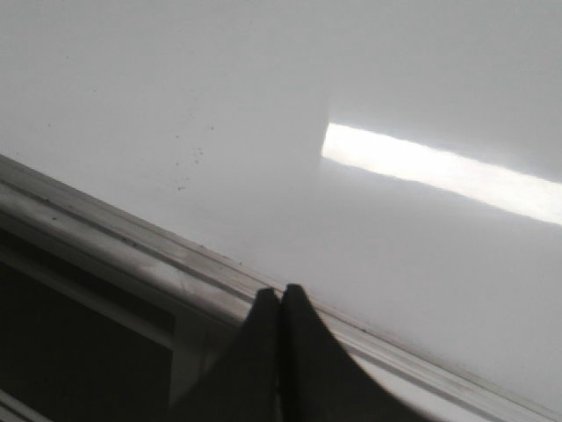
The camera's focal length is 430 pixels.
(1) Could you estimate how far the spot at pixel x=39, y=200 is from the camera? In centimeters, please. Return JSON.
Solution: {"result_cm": 18.3}
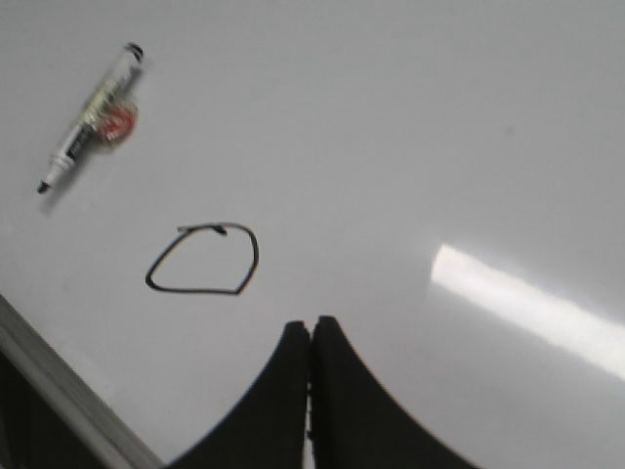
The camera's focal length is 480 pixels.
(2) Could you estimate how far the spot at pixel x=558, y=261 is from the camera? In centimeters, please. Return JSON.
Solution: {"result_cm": 26.8}
